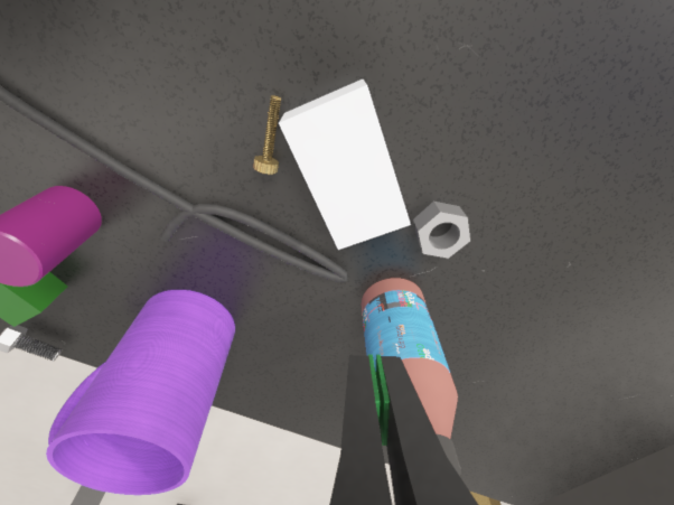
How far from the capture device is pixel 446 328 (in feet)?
0.961

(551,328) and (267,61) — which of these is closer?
(267,61)

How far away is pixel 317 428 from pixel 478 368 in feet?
0.616

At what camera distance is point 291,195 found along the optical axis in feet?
0.734

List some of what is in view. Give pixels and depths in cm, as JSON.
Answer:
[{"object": "bolt", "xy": [270, 137], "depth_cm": 19.4}, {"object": "mug", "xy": [146, 400], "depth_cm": 18.9}, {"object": "cylinder", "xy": [38, 235], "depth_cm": 18.3}, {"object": "bottle", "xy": [418, 346], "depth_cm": 20.4}, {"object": "block", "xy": [346, 164], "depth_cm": 18.6}, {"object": "nut", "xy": [446, 240], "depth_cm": 23.5}]

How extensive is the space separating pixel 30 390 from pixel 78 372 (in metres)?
0.303

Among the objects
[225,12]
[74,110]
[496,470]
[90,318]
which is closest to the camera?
[225,12]

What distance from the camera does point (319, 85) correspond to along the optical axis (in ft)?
0.619

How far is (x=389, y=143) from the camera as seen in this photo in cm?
20.6

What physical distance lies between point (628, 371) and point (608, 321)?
87mm

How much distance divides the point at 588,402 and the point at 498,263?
237 millimetres

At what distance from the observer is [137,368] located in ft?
0.664

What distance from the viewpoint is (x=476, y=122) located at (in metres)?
0.200

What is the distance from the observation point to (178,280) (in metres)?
0.260

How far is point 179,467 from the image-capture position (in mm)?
215

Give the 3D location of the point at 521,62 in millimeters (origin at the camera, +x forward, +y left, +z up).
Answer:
(183, -100, 103)

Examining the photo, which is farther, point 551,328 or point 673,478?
point 673,478

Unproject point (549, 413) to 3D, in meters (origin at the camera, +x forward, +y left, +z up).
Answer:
(0.368, -0.237, -0.180)
